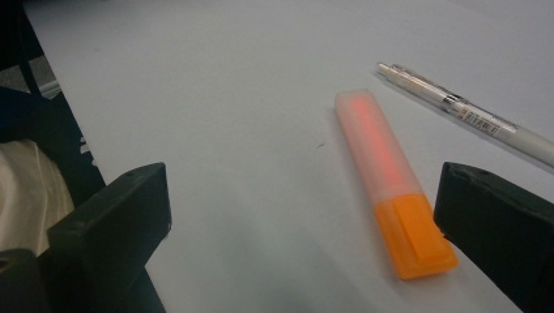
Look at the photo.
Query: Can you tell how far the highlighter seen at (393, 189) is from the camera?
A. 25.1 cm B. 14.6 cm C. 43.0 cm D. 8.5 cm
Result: B. 14.6 cm
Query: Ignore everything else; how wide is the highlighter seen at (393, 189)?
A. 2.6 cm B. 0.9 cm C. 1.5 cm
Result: A. 2.6 cm
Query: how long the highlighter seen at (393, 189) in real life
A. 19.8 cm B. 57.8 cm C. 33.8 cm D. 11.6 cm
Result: D. 11.6 cm
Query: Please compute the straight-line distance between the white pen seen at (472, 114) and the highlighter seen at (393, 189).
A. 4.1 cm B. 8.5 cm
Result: B. 8.5 cm
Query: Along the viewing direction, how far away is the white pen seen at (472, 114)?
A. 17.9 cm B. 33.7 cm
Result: A. 17.9 cm
